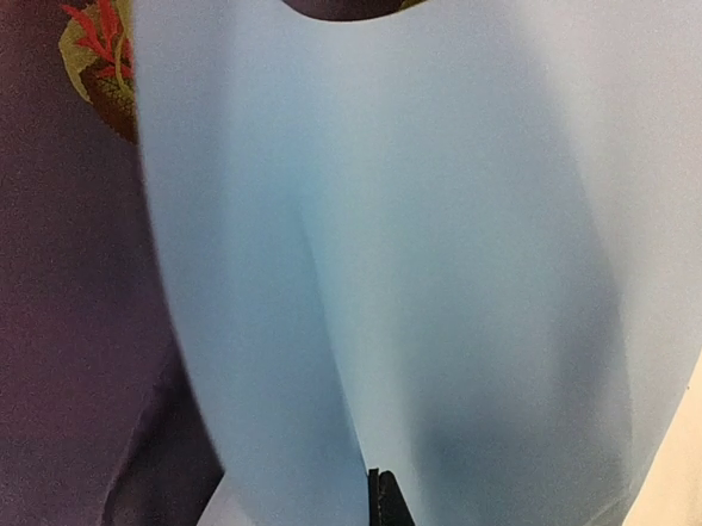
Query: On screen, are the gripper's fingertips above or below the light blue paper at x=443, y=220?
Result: below
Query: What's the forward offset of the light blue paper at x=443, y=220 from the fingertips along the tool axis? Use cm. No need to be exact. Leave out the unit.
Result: 6
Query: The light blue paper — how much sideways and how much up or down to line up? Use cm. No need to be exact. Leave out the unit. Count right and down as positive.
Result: (+2, -5)
